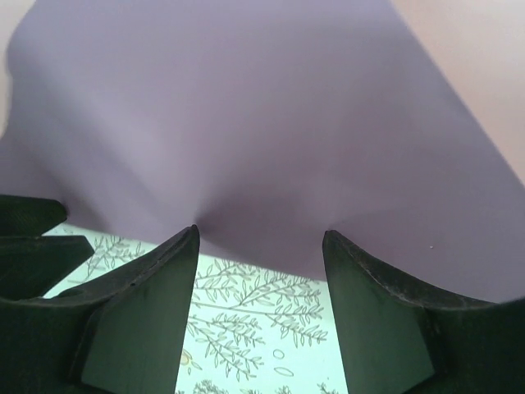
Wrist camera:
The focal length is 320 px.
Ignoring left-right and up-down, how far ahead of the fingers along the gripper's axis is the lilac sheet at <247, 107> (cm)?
6.2 cm.
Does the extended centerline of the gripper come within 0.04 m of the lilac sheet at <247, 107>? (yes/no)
yes
